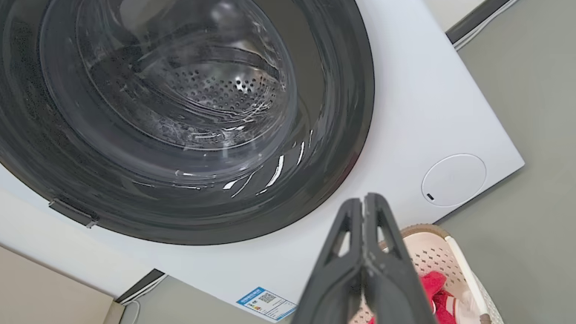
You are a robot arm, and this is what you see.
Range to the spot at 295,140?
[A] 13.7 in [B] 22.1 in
[B] 22.1 in
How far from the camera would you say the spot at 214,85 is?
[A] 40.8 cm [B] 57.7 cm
[B] 57.7 cm
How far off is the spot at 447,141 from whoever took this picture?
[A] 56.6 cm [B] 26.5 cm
[A] 56.6 cm
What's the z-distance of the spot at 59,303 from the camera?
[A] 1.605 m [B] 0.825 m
[A] 1.605 m
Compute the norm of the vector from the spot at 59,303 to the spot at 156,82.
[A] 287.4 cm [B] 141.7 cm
[B] 141.7 cm
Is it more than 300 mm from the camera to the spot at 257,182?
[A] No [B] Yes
[B] Yes
